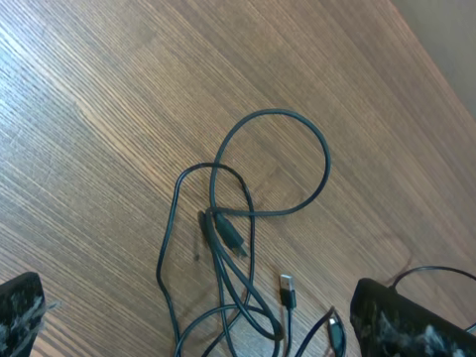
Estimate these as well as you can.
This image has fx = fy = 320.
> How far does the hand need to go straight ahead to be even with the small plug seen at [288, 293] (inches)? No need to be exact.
Approximately 6 inches.
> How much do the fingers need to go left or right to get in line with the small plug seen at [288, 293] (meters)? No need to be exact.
Just about 0.08 meters to the right.
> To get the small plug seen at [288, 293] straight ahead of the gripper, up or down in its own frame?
The gripper should go down.
